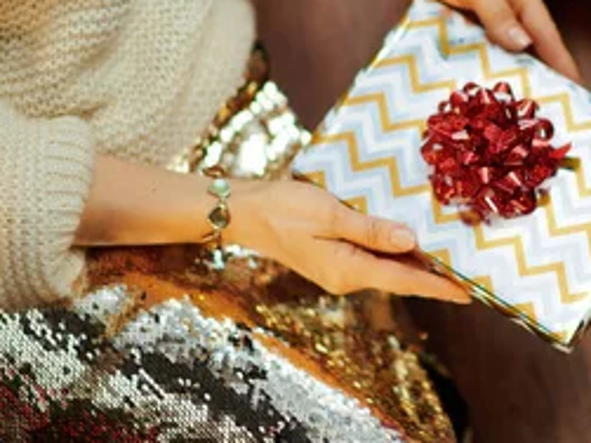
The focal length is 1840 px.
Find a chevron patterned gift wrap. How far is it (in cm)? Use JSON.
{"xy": [500, 250], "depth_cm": 123.5}
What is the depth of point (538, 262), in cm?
123.1
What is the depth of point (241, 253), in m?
1.300
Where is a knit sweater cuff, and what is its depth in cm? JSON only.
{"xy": [57, 210], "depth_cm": 118.3}
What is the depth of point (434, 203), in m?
1.253
